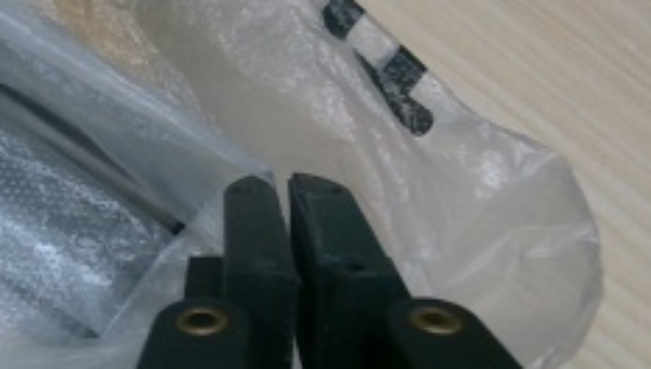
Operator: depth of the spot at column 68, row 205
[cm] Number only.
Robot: 16.2
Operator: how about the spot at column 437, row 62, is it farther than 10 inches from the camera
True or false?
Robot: false
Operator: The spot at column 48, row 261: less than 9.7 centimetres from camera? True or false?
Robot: false
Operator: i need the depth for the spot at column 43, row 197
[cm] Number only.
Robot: 16.0
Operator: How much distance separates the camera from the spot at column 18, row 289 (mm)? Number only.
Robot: 155
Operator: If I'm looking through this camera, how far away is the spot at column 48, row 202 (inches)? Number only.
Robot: 6.3
